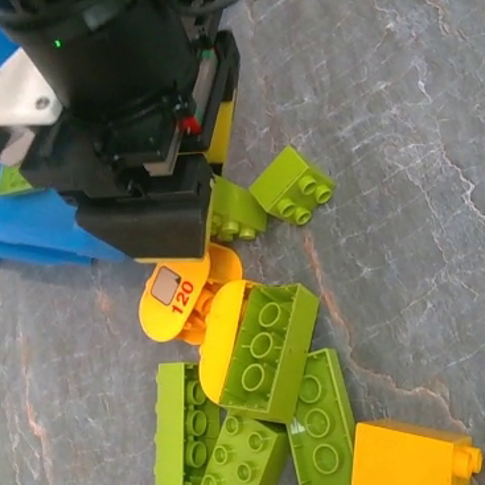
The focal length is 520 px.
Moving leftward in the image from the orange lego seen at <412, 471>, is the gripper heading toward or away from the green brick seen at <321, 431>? Toward
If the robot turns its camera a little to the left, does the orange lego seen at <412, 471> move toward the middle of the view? No
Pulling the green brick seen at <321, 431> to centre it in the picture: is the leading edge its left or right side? Left
